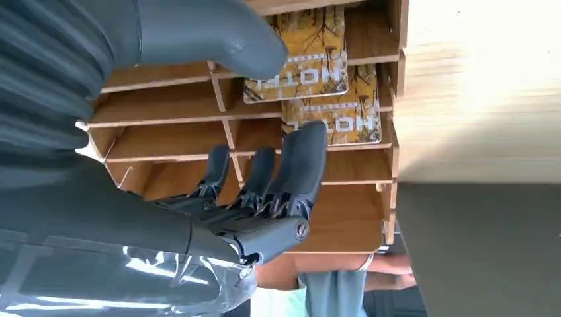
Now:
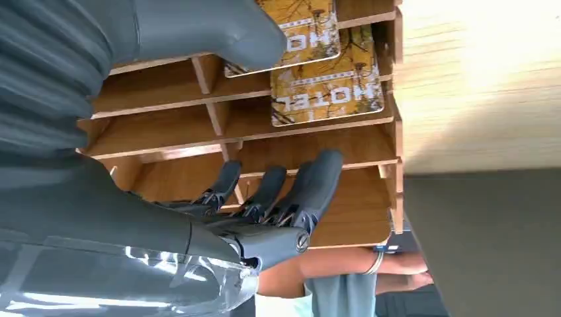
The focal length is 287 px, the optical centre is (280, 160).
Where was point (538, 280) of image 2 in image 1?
[512, 291]
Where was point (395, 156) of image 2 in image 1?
[391, 176]
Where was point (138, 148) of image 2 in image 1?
[154, 155]
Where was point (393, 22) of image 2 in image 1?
[396, 63]
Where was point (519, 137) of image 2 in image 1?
[509, 154]
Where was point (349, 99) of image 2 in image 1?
[351, 128]
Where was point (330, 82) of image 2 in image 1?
[335, 110]
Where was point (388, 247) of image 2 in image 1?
[380, 248]
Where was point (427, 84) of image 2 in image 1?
[425, 104]
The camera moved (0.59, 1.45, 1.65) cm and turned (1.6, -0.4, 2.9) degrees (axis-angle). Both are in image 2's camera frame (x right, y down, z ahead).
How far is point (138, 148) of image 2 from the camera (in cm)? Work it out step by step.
Match in image 1: (154, 155)
Lens distortion: small
Corrected for the turn = (154, 155) rotated by (-1.6, 0.4, -2.9) degrees = (156, 169)
Parallax in y = 169 - 148 = 21 px
Pixels from centre = 169 - 160 = 9 px
Depth = (focal length * move down - pixels from centre * move ahead) / parallax = (287 * 1.45 - 9 * 1.65) / 21 = (416.15 - 14.85) / 21 = 401.3 / 21 = 19.1 cm
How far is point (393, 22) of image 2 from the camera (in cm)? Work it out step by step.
Match in image 1: (396, 63)
Lens distortion: small
Corrected for the turn = (396, 63) rotated by (-1.6, 0.4, -2.9) degrees = (392, 66)
Parallax in y = 66 - 22 = 44 px
Pixels from centre = 66 - 160 = -94 px
Depth = (focal length * move down - pixels from centre * move ahead) / parallax = (287 * 1.45 - (-94) * 1.65) / 44 = (416.15 - (-155.1)) / 44 = 571.25 / 44 = 13.0 cm
